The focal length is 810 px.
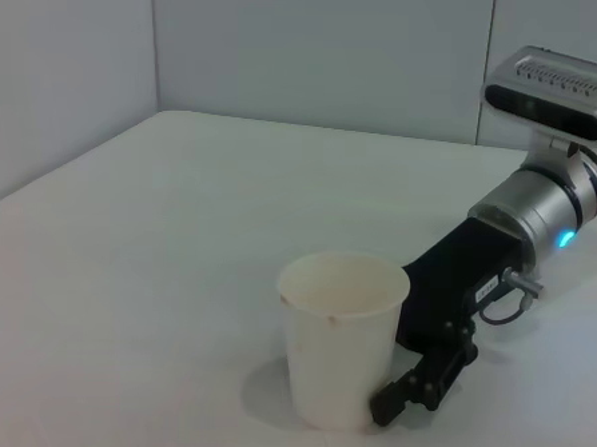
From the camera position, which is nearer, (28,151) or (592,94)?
(592,94)

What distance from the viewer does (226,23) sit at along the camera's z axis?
0.92 meters

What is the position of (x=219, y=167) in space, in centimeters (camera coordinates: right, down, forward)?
(-7.9, -5.6, 81.4)

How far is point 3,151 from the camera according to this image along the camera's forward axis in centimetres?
70.9

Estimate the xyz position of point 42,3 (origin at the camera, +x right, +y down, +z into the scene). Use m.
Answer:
(-0.226, -0.195, 0.731)

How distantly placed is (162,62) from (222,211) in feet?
1.05

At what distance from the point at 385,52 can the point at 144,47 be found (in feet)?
0.89

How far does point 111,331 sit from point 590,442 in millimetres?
297

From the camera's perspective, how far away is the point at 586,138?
46.5 cm

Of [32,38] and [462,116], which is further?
[462,116]

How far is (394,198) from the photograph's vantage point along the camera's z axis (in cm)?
75.7

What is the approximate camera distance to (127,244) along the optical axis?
645mm

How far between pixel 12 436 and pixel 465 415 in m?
0.25

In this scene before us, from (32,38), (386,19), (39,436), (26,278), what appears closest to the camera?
(39,436)

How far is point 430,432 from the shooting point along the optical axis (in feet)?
1.46

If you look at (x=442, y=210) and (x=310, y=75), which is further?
(x=310, y=75)

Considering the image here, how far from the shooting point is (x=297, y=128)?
938 mm

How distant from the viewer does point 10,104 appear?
27.85 inches

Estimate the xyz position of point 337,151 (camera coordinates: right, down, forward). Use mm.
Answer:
(41, -77, 869)

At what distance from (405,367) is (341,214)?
0.24 m

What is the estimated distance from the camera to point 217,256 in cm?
63.1

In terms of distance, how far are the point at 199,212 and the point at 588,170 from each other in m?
0.33

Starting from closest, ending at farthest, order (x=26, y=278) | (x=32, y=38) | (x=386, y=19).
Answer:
1. (x=26, y=278)
2. (x=32, y=38)
3. (x=386, y=19)
